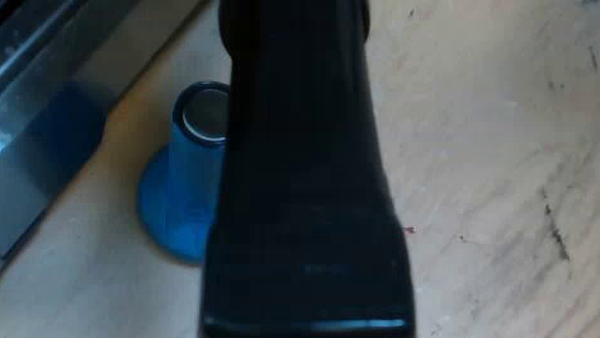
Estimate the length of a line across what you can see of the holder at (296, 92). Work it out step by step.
True size ≈ 2.5 cm
Opposite edges: (207, 243), (405, 243)
Size in pixels = 405 − 207 = 198 px
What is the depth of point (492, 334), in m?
0.30
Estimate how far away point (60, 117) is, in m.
0.26
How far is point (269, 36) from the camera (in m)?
0.12
